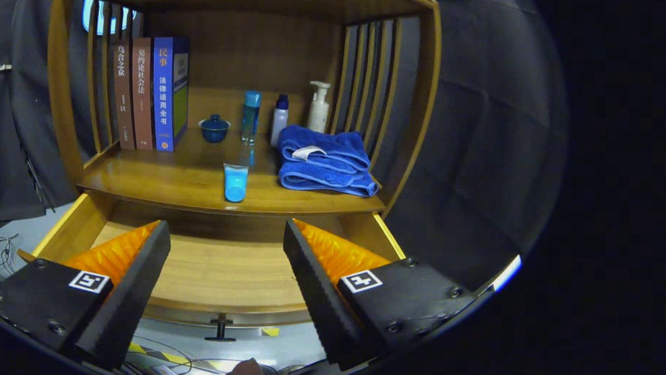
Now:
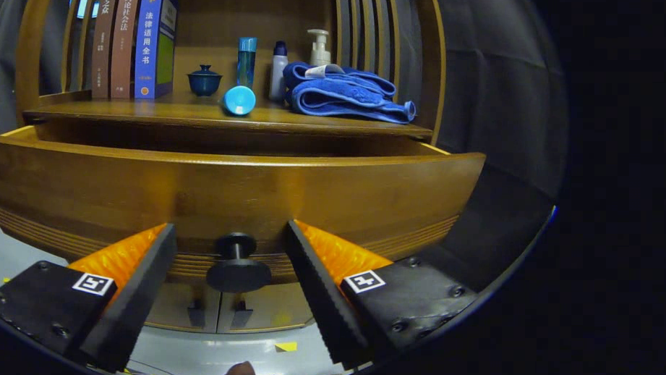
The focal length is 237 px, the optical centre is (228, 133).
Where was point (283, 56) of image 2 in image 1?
[284, 110]
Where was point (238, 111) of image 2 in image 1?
[234, 198]
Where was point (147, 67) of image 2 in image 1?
[166, 127]
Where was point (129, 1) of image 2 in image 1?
[142, 64]
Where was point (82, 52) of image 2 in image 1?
[106, 113]
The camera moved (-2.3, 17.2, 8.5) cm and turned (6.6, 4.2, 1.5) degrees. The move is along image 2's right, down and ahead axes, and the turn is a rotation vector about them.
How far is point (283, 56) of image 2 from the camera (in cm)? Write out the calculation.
Match in image 1: (284, 110)
Lens distortion: too large to triangulate
Estimated depth ≈ 43.7 cm
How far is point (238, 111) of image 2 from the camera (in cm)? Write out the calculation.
Match in image 1: (234, 198)
Lens distortion: too large to triangulate
Estimated depth ≈ 24.1 cm
